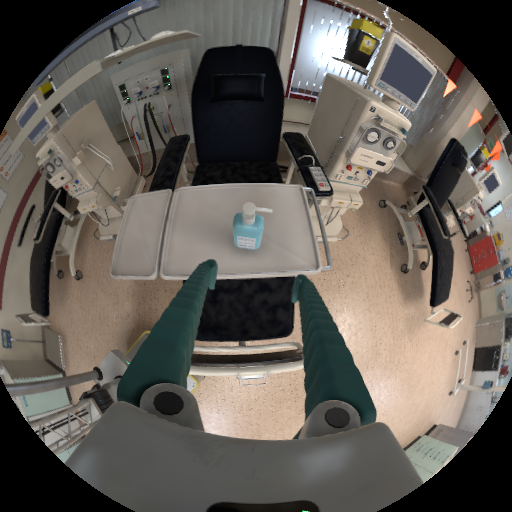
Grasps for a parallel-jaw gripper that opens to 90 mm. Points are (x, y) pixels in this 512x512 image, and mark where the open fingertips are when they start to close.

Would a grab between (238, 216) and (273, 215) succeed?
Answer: Yes

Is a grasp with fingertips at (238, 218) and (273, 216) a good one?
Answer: Yes

